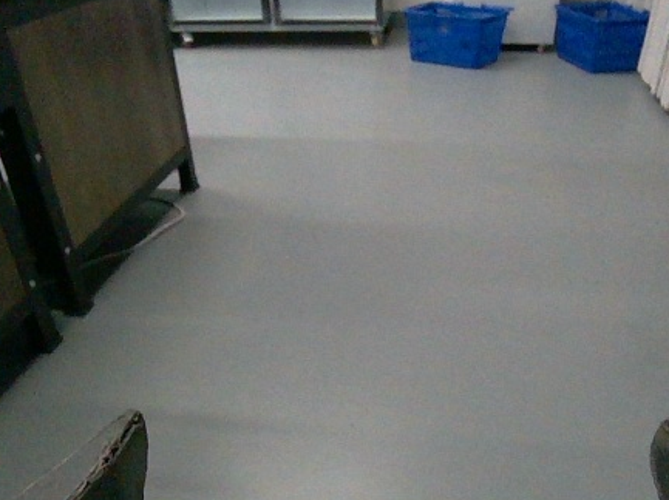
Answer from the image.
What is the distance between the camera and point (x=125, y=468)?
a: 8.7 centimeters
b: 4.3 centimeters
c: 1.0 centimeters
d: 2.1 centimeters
a
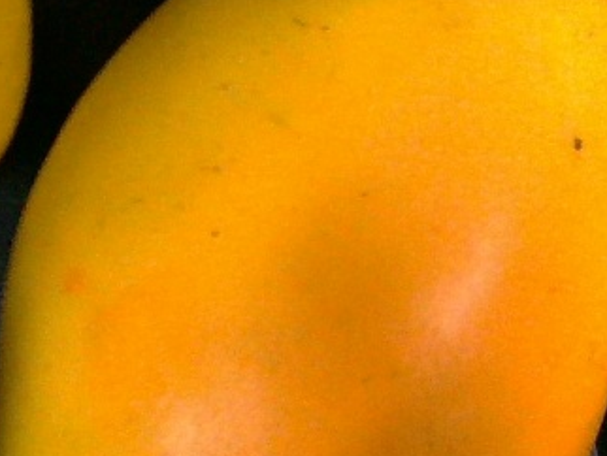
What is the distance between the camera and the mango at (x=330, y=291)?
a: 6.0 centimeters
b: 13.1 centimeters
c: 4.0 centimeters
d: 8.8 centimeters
a
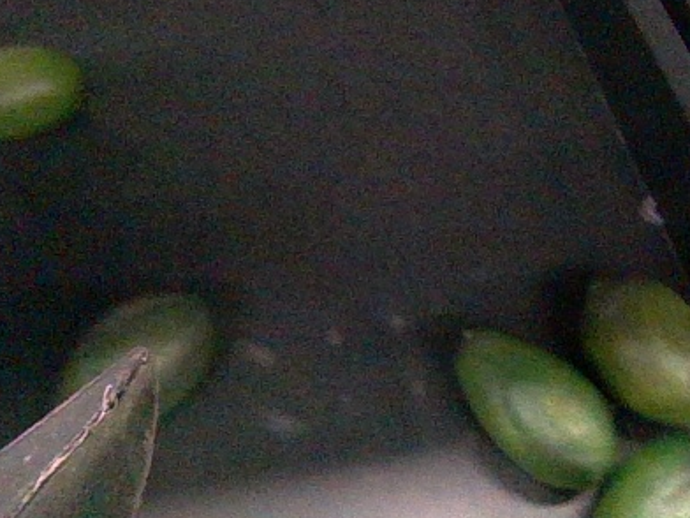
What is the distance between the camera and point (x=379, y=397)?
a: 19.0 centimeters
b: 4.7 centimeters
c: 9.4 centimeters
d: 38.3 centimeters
d
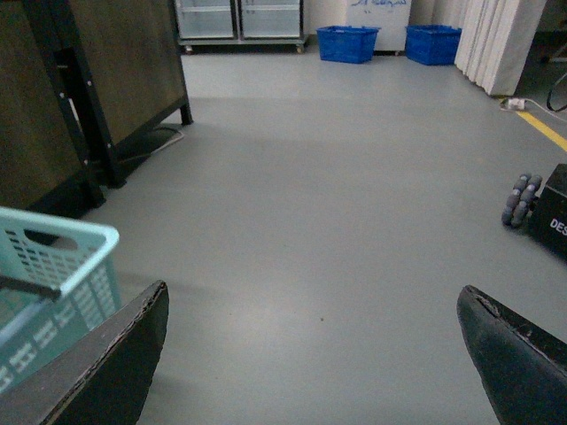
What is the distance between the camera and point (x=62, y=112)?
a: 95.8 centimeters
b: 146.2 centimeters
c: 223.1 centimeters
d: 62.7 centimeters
a
